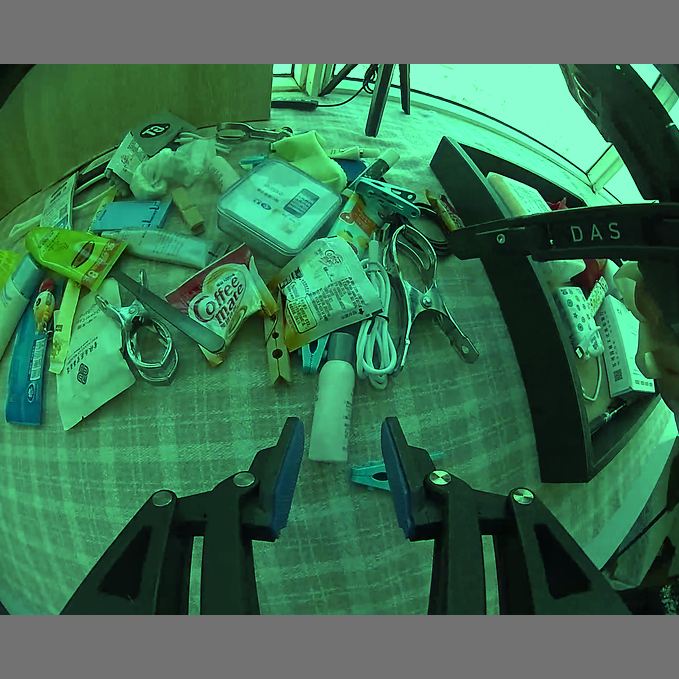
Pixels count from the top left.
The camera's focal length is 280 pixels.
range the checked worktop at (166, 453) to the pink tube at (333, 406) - 10 cm
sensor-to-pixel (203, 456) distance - 13 cm
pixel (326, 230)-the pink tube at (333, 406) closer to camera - The pink tube at (333, 406)
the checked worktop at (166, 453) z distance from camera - 13 cm
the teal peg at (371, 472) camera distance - 14 cm
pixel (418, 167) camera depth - 27 cm
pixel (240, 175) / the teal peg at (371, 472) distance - 26 cm
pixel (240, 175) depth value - 22 cm
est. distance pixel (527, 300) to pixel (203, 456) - 25 cm
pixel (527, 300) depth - 18 cm
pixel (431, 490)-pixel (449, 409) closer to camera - Pixel (431, 490)
